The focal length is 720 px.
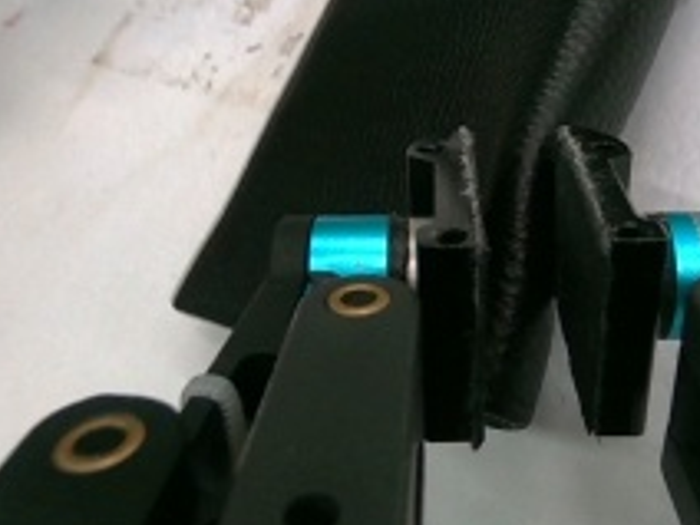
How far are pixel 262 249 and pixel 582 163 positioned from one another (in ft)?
0.24

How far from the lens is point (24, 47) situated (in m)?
0.32

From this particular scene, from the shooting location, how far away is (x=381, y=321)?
0.07m

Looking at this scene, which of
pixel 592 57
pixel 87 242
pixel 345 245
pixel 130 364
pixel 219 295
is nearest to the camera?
pixel 345 245

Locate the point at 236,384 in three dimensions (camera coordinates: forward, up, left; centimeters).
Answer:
(7.6, -1.2, 1.1)

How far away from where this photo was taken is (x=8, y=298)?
23.3 centimetres

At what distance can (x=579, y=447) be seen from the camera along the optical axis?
0.12 metres

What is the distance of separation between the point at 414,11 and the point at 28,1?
25.0 cm

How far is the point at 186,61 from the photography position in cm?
23.8

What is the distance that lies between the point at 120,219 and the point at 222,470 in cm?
16.3

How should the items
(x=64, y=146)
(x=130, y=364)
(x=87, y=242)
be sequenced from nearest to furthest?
(x=130, y=364), (x=87, y=242), (x=64, y=146)

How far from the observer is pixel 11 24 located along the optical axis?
1.106ft

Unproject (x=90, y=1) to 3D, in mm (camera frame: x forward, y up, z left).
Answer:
(301, 106, 103)

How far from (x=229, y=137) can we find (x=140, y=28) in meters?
0.09

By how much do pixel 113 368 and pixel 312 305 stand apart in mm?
130

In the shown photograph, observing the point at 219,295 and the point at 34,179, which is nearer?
the point at 219,295

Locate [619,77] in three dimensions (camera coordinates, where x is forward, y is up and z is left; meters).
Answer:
(0.117, 0.032, -0.046)

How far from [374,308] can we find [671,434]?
39 mm

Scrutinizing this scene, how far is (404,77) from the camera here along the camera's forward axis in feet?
0.47

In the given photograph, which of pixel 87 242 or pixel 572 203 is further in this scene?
pixel 87 242

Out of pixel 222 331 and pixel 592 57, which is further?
pixel 222 331

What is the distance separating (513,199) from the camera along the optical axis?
10.4 centimetres

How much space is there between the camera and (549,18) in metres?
0.12
